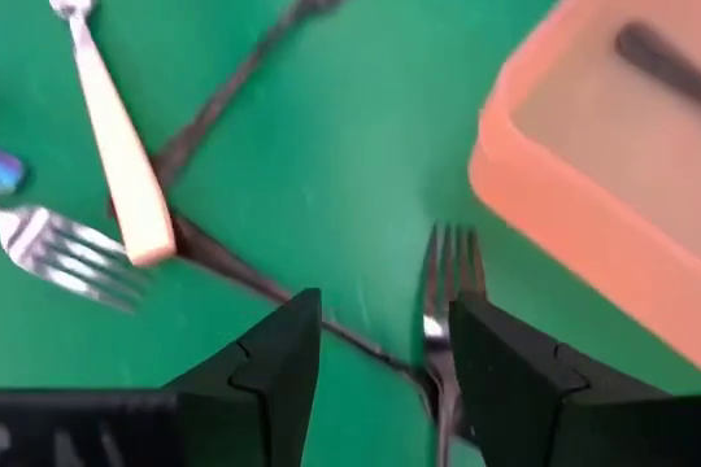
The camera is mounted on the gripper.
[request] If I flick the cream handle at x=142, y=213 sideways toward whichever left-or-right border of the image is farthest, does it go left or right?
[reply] right
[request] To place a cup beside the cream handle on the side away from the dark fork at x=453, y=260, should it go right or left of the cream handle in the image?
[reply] left
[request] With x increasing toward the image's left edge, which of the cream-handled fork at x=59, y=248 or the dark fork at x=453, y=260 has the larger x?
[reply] the cream-handled fork
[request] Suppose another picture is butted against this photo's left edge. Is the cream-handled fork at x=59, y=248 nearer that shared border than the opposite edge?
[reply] yes
